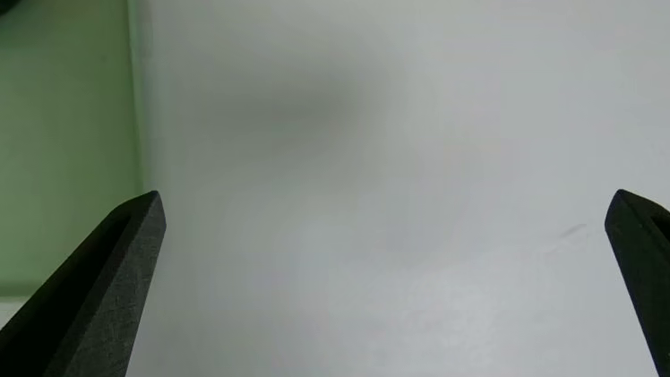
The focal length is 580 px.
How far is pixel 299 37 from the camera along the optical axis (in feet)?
0.894

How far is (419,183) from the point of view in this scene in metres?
0.277

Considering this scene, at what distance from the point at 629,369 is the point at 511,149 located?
126mm

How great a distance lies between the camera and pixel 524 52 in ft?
0.905

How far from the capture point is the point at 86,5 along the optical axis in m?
0.268

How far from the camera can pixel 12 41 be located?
0.267 metres

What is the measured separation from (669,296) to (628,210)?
21 mm

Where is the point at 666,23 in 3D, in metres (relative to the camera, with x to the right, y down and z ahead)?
(0.155, -0.077, 0.277)

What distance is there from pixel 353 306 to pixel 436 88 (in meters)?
0.111

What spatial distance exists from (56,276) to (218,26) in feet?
0.665

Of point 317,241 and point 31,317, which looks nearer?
point 31,317

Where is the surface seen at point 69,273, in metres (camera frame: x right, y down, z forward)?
(-0.042, 0.013, 0.090)

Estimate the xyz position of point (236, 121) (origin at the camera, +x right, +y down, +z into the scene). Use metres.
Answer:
(-0.046, -0.031, 0.273)

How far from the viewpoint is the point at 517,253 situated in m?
0.280

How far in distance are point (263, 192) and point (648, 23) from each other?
0.644ft

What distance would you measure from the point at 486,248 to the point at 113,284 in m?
0.218

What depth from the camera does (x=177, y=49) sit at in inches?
10.67

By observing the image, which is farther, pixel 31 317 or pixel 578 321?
pixel 578 321

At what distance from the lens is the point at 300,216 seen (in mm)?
276

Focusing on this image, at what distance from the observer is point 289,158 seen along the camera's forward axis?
275 mm
